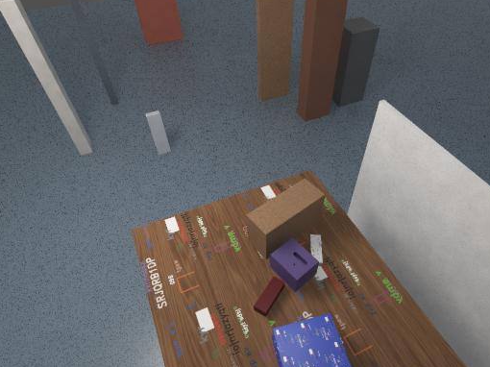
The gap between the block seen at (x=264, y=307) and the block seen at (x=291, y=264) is 1.1 cm.
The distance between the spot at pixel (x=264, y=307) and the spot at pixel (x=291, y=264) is 13.2 cm.
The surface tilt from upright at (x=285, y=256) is 90 deg.
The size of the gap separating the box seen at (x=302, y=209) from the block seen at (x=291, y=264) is 2.3 cm.
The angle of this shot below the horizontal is 46 deg.
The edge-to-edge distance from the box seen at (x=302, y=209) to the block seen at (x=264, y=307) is 7.1 cm.
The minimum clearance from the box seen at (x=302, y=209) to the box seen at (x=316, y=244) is 2.6 cm.
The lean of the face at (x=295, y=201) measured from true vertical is 90 deg.
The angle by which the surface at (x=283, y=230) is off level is 90 deg.
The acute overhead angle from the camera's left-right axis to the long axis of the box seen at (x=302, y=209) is 37 deg.
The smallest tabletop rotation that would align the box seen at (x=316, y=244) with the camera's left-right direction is 85 deg.
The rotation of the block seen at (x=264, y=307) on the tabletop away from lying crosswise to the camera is 56 deg.
